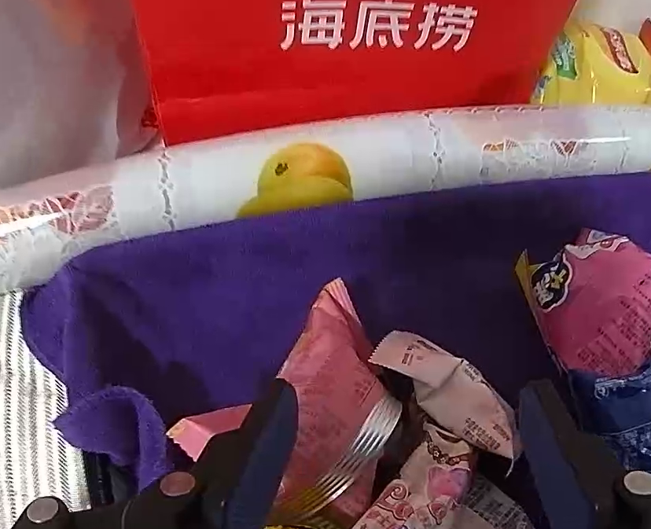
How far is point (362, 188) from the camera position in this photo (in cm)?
21.4

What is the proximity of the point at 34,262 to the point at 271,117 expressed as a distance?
14.1cm

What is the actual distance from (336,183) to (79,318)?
0.408ft

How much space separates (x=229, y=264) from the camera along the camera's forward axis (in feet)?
0.70

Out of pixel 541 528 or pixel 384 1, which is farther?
pixel 384 1

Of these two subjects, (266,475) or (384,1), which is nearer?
(266,475)

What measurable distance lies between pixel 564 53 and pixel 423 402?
26.3cm

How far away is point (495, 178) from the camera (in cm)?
22.9

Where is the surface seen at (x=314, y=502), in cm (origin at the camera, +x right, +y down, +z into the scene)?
(-0.6, 7.2, 13.4)

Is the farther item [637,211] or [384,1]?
[637,211]

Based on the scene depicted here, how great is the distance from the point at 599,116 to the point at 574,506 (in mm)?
239

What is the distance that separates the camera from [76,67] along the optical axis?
20.2cm

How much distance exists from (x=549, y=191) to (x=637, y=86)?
6.50 inches

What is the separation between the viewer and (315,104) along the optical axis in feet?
0.81

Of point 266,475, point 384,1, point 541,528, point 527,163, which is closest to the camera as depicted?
point 266,475

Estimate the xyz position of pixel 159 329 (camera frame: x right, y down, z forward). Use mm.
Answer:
(-75, 29, 207)

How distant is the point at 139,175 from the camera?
194mm

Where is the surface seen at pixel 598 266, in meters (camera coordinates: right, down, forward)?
(0.117, 0.001, 0.184)

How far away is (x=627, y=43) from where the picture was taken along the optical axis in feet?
1.01

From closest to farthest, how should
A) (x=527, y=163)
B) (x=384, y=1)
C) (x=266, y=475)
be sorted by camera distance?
(x=266, y=475) < (x=384, y=1) < (x=527, y=163)

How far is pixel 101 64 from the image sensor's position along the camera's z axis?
0.22m

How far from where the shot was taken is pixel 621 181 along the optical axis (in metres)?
0.24

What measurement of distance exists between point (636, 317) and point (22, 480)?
0.28 meters
